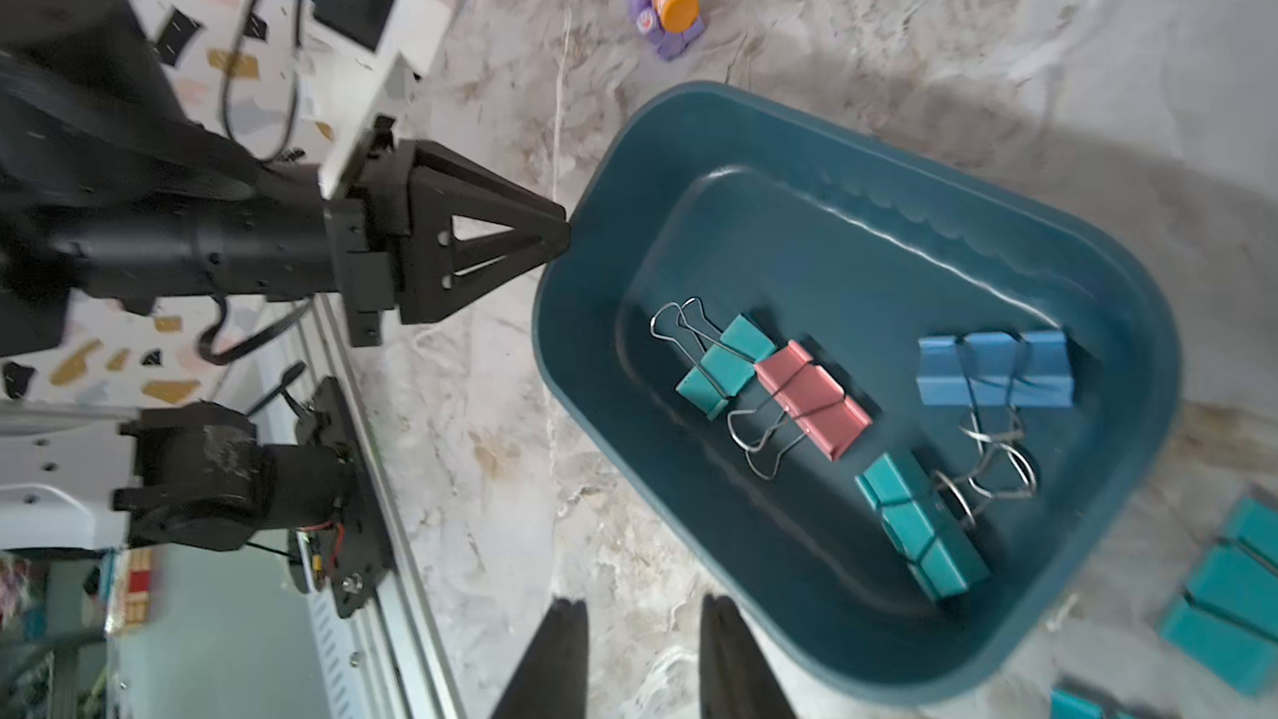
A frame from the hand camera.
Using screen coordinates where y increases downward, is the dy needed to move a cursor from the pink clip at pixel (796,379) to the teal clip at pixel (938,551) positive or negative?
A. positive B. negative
A
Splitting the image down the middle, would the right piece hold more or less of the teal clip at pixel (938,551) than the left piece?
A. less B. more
B
